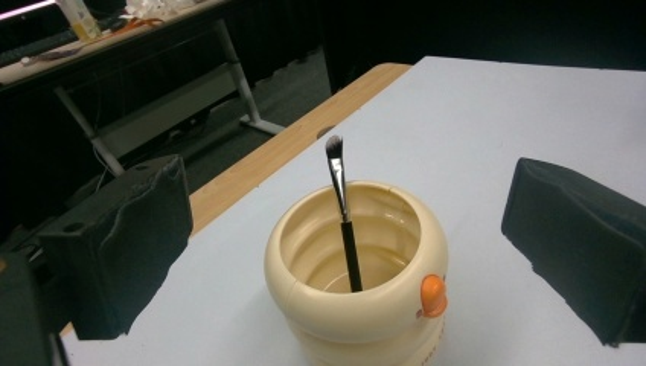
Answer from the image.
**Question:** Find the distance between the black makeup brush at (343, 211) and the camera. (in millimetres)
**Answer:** 203mm.

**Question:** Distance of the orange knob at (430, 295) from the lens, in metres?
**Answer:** 0.152m.

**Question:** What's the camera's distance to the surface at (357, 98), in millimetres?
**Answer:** 565mm.

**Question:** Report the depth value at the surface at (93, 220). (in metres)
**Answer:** 0.061m.

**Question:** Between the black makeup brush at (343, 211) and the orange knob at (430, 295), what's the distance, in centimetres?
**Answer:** 7.1cm.

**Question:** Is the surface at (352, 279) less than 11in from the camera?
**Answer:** Yes.

